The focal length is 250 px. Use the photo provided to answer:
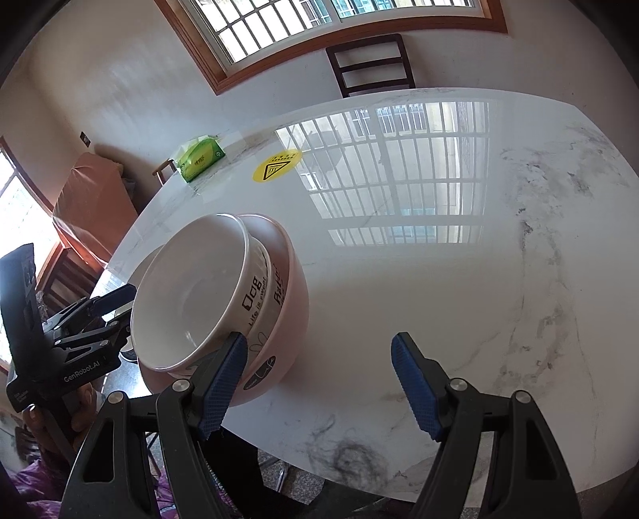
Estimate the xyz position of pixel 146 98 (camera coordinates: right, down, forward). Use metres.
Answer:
(-1.206, -1.212, 1.071)

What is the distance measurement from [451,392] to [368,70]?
4.009 ft

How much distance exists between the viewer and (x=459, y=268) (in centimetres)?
17.8

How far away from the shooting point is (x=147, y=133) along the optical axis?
1344mm

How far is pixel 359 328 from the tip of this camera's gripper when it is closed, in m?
0.06

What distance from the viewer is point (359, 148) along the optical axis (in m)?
0.34

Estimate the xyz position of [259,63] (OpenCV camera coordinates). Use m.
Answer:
(-0.295, -1.044, 0.876)

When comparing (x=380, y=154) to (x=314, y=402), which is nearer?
(x=314, y=402)

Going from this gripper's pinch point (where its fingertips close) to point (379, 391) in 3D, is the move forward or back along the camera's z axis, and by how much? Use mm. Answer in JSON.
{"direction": "forward", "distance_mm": 23}

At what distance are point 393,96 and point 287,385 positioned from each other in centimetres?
59.0

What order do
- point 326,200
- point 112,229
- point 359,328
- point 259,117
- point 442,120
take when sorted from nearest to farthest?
point 359,328
point 326,200
point 442,120
point 259,117
point 112,229

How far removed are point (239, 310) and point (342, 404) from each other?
103mm

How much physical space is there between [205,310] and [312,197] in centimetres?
19.5

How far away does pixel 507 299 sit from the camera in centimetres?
14.6

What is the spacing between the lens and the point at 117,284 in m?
0.44

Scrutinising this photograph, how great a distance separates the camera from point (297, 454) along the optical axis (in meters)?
0.14

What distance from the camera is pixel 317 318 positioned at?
0.20m

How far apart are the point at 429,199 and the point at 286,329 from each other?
7.85 inches

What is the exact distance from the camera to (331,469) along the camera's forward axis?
0.13 meters

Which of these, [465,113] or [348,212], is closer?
[348,212]

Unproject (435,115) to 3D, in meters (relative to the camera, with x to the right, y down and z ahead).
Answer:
(0.206, -0.275, 0.332)

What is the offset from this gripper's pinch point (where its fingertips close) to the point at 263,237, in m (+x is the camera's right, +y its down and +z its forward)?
(-0.039, -0.060, 0.038)

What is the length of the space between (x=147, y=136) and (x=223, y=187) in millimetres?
1749

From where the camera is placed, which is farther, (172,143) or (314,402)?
(172,143)

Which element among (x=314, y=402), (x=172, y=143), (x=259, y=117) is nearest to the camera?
(x=314, y=402)

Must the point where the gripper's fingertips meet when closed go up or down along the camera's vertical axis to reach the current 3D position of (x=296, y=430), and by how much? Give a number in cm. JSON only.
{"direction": "down", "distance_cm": 8.1}

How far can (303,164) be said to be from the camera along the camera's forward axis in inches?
14.45
